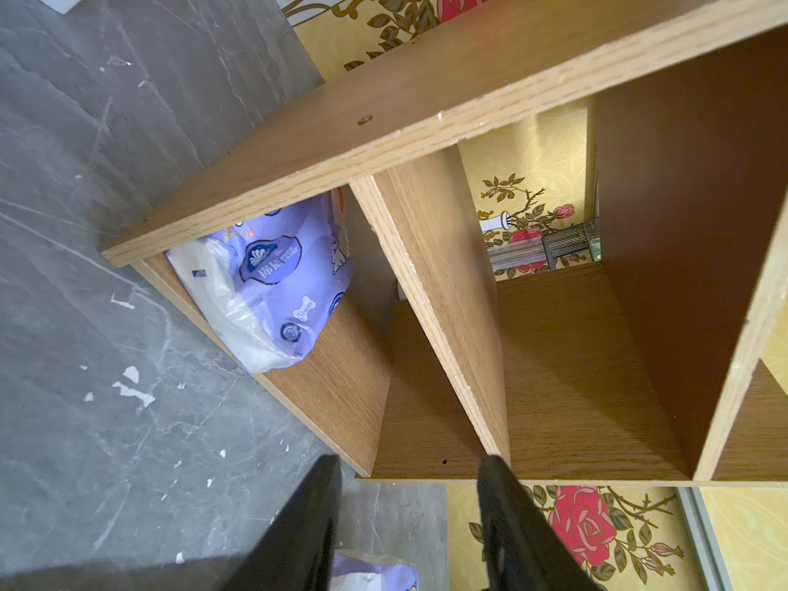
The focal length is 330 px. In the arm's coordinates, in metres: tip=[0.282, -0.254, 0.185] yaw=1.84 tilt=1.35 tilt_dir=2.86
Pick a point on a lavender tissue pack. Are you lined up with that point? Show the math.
Lavender tissue pack: pixel (277, 287)
Spot straight below the gripper: (57, 480)
Offset right in the picture ≈ 0.042 m
Offset up in the picture ≈ 0.105 m
Picture right, in the arm's axes = (cos(yaw), sin(yaw)) = (cos(1.84), sin(1.84)) = (-0.266, 0.964)
Picture up, in the arm's axes = (-sin(yaw), cos(yaw)) = (-0.964, -0.266)
Move = offset right × picture right + offset up × picture up = 0.042 × (-0.266, 0.964) + 0.105 × (-0.964, -0.266) = (-0.112, 0.013) m
Target = tip + move = (0.282, -0.254) + (-0.112, 0.013) = (0.170, -0.241) m
Length of the move = √((-0.112)² + 0.013²) = 0.113 m
Lined up (within 0.02 m)? 0.113 ≥ 0.02, so no
